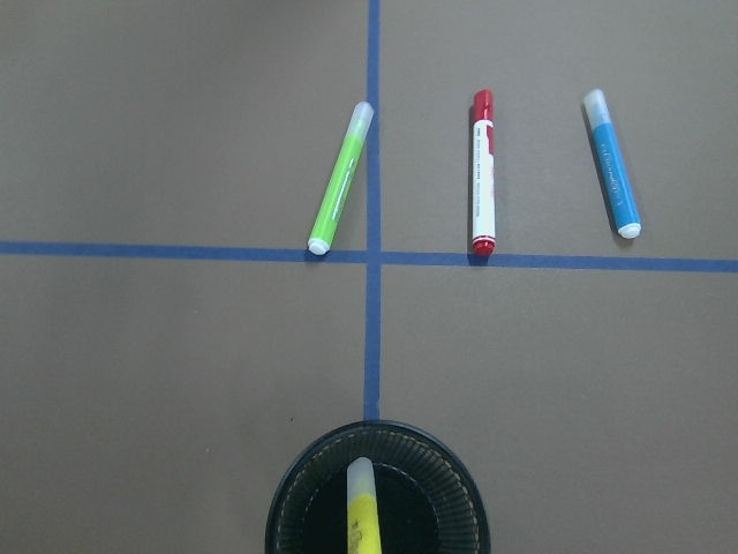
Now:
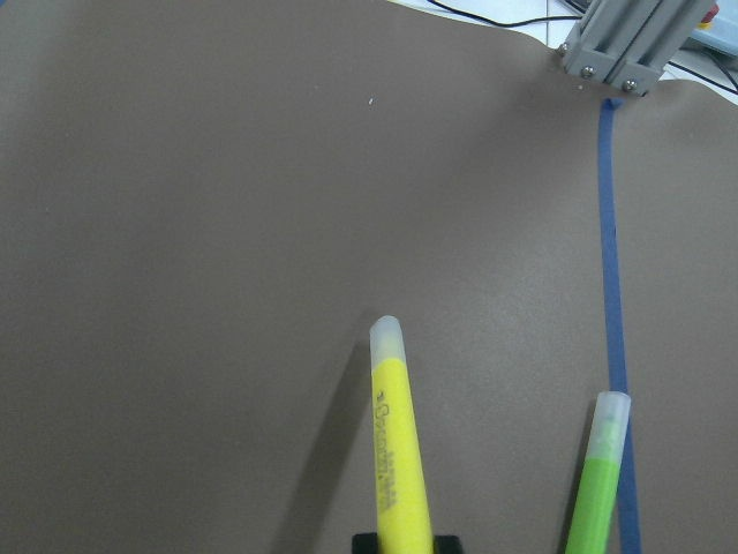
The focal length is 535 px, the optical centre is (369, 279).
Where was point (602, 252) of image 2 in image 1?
[368, 35]
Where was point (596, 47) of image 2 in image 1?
out of view
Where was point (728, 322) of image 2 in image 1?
[458, 59]
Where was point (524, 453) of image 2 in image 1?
[308, 151]
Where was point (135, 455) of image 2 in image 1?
[80, 186]
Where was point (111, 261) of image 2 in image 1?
[48, 101]
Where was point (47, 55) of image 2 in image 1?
out of view
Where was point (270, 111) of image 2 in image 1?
out of view
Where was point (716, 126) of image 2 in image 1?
out of view
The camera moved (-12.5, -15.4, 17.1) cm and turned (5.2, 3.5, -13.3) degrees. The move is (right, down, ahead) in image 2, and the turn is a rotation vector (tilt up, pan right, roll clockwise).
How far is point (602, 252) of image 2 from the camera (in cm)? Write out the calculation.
In image 1: (368, 35)
Lens distortion: small
With the camera's turn undone = (368, 35) rotated by (-5.2, -3.5, 13.3) degrees = (385, 94)
Disparity in x = 385 - 602 = -217 px
Pixels from centre = 385 - 369 = 16 px
Depth = (focal length * move right - pixels from centre * move ahead) / disparity = (535 * (-12.5) - 16 * 17.1) / (-217) = (-6687.5 - 273.6) / (-217) = -6961.1 / (-217) = 32.1 cm
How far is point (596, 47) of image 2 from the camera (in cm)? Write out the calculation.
In image 1: out of view, so can't triangulate
Depth by eye: about 37.3 cm
